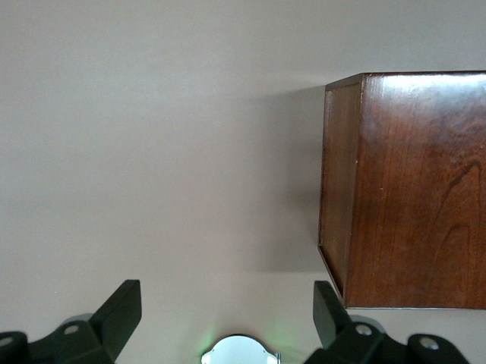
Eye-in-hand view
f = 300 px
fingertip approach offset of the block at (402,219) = 25.1 cm
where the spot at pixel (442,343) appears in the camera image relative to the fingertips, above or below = below
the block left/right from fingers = 23.3 cm to the right
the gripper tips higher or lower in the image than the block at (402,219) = lower
